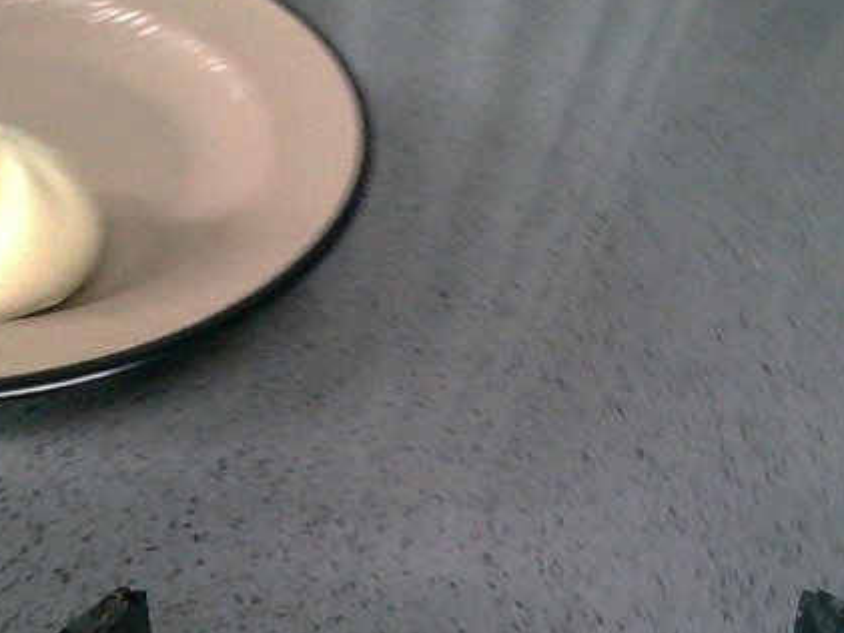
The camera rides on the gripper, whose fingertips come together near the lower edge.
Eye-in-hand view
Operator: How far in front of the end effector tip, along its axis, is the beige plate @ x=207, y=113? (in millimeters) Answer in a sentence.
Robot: Along where the gripper points, the separation between its tips and the beige plate is 210 mm.
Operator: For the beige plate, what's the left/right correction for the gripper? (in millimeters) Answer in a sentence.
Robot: The side offset from the fingertips to the beige plate works out to 69 mm to the left.
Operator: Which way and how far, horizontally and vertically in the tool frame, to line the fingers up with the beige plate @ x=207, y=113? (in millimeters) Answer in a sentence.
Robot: To line the gripper up with the beige plate @ x=207, y=113 in its own frame, it should move 69 mm to the left and 29 mm up.
